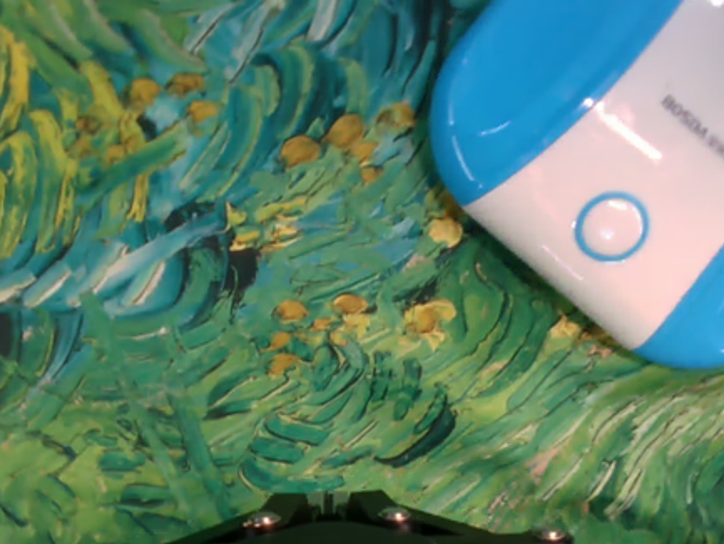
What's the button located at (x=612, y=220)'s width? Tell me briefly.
The true width of the button located at (x=612, y=220) is 2.6 cm.
